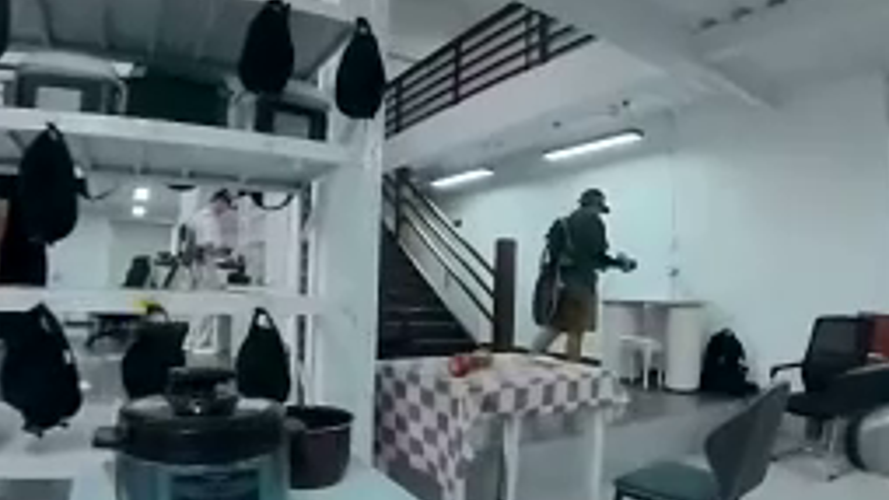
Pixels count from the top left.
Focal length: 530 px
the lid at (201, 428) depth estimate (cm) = 63.9
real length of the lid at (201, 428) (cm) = 22.1
